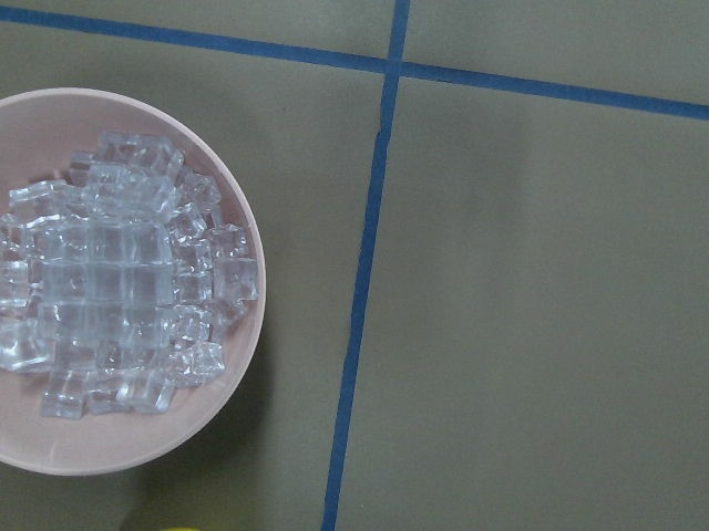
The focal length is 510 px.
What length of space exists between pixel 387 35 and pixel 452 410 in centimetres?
26.9

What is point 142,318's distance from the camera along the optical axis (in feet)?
0.99

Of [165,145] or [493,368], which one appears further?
[493,368]

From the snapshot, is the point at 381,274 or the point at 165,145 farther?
the point at 381,274

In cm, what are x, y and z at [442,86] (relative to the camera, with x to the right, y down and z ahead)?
(6.1, -12.4, 35.8)

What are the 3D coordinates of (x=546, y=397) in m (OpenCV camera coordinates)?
(0.137, 0.096, 0.368)

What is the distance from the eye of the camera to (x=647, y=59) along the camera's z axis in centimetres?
35.9

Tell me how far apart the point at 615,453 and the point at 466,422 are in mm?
110

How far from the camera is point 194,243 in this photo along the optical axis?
0.31 meters

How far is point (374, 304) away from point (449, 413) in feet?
0.31

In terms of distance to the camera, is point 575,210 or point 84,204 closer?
point 84,204

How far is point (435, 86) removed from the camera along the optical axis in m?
0.36

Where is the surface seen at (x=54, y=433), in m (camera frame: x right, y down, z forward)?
(-0.175, 0.099, 0.297)

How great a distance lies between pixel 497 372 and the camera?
367 mm

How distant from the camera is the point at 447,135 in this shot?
0.36m

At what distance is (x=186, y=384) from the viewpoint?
0.31 metres

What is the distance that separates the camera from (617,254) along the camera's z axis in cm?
36.4

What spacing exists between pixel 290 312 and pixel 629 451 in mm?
265

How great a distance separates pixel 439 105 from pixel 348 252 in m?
0.12

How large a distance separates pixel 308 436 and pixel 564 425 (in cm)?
18.4

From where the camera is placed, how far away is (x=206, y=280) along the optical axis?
1.019 feet
